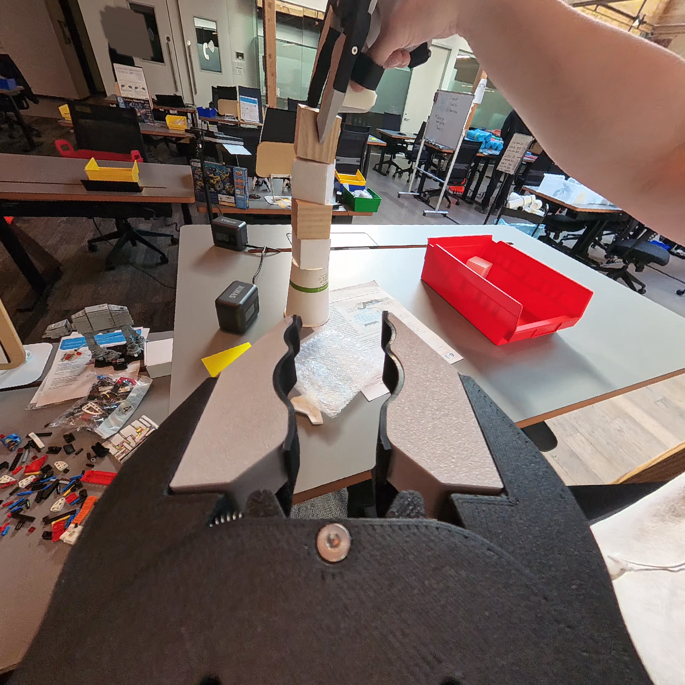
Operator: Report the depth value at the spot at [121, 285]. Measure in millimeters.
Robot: The depth is 2191 mm.
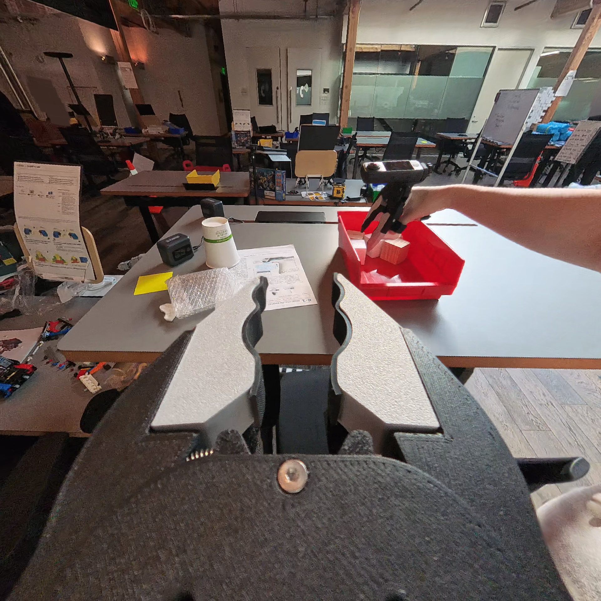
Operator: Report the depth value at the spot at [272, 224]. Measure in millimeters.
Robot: The depth is 884 mm.
